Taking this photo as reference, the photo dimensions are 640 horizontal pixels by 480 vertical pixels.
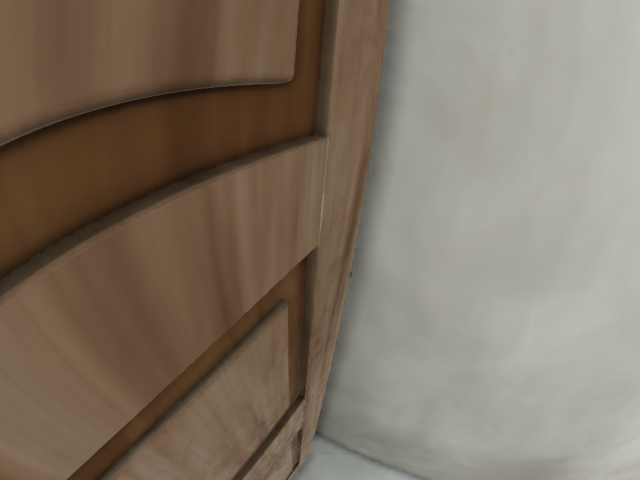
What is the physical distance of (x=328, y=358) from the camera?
0.485m

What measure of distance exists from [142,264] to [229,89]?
9.0 cm

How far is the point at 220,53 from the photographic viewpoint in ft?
0.304

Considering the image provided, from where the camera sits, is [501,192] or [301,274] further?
[501,192]

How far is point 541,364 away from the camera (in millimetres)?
404

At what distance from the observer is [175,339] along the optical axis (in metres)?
0.122

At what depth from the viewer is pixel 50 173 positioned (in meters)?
0.057

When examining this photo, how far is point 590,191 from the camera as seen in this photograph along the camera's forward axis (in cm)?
25.3

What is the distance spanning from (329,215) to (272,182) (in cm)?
10.1

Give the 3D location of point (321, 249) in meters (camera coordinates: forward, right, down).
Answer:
(0.260, 0.001, 0.009)

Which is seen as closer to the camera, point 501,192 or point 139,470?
point 139,470

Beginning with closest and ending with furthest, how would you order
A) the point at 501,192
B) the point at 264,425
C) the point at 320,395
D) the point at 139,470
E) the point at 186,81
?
the point at 186,81, the point at 139,470, the point at 264,425, the point at 501,192, the point at 320,395

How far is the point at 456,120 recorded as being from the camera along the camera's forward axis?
1.066 ft

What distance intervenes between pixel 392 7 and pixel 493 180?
0.291m

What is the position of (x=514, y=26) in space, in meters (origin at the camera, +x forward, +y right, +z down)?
(0.215, 0.254, -0.279)

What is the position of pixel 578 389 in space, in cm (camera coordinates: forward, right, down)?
(36.6, 60.6, 35.1)

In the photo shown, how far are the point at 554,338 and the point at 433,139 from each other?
44.4 cm

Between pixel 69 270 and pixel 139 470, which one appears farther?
pixel 139 470

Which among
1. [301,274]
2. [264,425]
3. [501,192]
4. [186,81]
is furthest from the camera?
[501,192]

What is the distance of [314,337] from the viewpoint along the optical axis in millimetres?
346

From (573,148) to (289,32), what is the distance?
15.19 inches

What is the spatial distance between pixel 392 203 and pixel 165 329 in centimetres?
39.1

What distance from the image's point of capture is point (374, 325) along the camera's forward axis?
23.16 inches
